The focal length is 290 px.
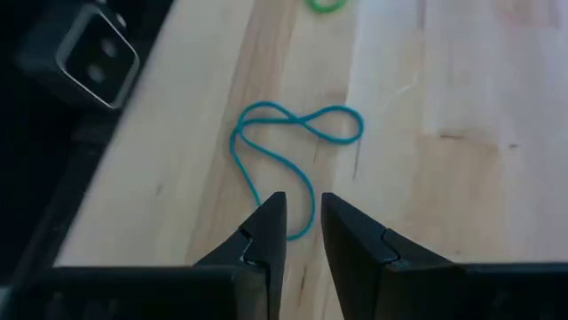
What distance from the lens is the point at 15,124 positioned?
0.180 metres

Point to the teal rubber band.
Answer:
[299,120]

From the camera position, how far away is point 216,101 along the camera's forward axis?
18.6 cm

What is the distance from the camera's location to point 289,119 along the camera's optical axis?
0.578ft

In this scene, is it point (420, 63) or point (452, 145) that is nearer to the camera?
point (452, 145)

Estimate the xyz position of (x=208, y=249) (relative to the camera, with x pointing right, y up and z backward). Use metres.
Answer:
(-0.039, -0.048, -0.153)

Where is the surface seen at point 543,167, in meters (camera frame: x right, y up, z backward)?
(0.143, -0.005, -0.157)

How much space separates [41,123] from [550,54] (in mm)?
326

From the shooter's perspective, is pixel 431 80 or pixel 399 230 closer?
pixel 399 230

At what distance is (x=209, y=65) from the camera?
19.7cm

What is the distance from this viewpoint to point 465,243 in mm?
146

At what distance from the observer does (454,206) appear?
153 mm

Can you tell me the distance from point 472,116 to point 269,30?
14.3 centimetres

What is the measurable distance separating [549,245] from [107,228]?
0.758ft

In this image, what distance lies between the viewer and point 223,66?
0.196 m

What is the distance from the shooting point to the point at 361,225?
77 mm

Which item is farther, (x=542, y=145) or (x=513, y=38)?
(x=513, y=38)
